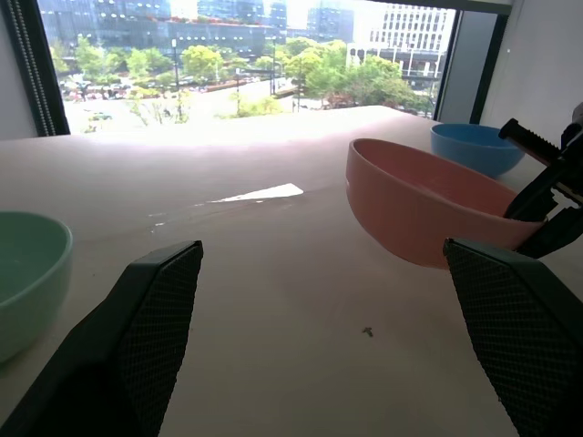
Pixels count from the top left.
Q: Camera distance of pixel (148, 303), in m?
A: 0.067 m.
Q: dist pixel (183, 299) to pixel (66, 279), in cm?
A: 14.4 cm.
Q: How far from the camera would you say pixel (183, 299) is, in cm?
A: 8.7 cm.
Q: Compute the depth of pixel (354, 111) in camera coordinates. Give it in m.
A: 0.828 m.
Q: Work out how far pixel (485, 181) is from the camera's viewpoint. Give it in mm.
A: 285 mm.
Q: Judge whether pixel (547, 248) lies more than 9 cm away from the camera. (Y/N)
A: Y.
